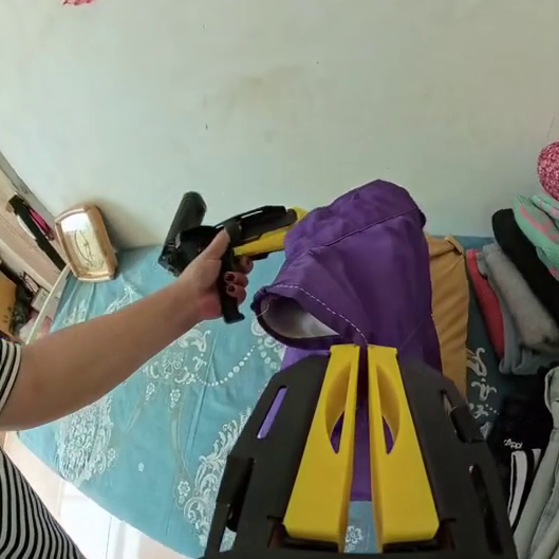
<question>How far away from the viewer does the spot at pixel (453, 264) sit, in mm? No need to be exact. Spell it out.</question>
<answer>Five hundred four millimetres</answer>
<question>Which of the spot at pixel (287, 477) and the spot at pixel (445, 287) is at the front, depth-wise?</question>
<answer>The spot at pixel (287, 477)</answer>
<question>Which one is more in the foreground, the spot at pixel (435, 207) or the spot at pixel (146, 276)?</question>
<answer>The spot at pixel (435, 207)</answer>
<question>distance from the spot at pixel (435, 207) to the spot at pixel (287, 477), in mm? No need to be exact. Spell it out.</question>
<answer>Seven hundred seventy-two millimetres</answer>
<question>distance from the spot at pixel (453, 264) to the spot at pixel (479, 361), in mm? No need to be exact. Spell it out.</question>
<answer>Two hundred three millimetres</answer>
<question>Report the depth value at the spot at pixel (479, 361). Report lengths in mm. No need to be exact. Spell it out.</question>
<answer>Four hundred seventy-four millimetres</answer>
